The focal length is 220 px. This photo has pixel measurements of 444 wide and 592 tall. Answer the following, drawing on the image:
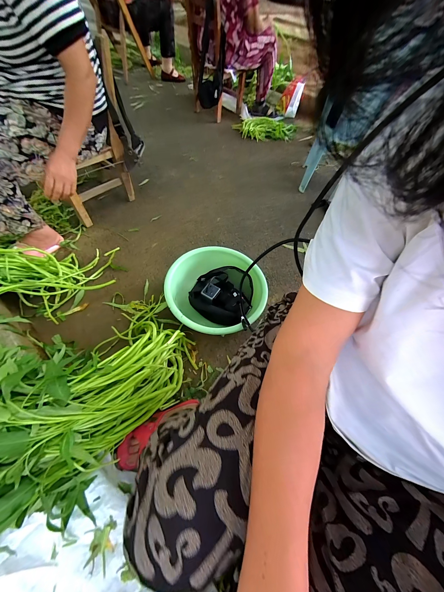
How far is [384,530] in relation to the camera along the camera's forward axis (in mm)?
231

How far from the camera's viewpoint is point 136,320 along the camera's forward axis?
0.756 m

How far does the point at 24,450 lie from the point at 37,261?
593 mm

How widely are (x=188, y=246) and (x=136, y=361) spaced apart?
0.610 metres

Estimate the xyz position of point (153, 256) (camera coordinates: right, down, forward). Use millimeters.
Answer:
(-298, -170, 939)

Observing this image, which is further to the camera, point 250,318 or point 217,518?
point 250,318

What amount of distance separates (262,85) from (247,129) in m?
0.361

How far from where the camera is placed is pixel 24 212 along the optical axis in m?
0.753

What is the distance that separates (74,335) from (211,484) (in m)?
0.715

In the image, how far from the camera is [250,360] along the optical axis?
0.305m

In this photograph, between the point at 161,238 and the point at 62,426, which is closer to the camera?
the point at 62,426

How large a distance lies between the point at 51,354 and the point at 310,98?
8.308 feet

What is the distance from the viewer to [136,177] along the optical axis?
1.172 m

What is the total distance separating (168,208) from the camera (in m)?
1.116

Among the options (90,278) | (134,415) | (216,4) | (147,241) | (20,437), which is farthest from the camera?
(216,4)

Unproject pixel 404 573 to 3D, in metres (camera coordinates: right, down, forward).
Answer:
(0.173, 0.263, 0.205)

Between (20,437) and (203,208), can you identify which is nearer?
(20,437)

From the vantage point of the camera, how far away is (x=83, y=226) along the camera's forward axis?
993 mm

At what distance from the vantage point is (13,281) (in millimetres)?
698

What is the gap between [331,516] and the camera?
0.829 feet

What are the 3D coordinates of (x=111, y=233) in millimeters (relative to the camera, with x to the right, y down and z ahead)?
(-506, -286, 994)

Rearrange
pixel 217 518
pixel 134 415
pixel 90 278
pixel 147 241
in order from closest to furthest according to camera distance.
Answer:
pixel 217 518 → pixel 134 415 → pixel 90 278 → pixel 147 241

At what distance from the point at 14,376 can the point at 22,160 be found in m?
0.660
